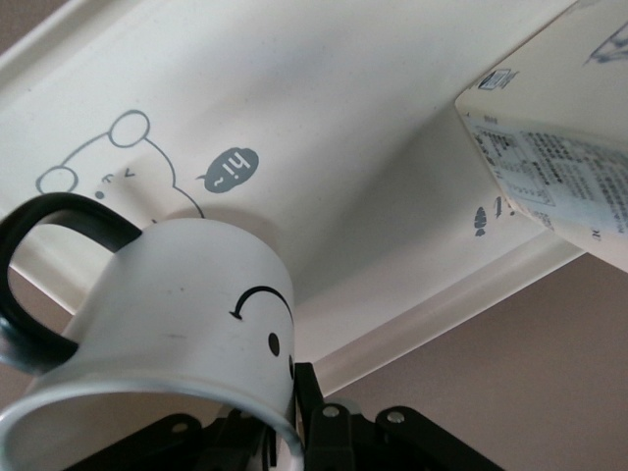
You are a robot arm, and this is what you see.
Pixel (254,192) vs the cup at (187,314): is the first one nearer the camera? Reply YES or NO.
NO
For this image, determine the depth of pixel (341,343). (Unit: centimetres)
approximately 22.9 centimeters
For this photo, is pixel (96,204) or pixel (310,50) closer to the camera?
pixel (96,204)
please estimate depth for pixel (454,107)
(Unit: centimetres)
approximately 17.5 centimeters
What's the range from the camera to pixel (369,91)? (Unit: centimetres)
approximately 16.7 centimeters
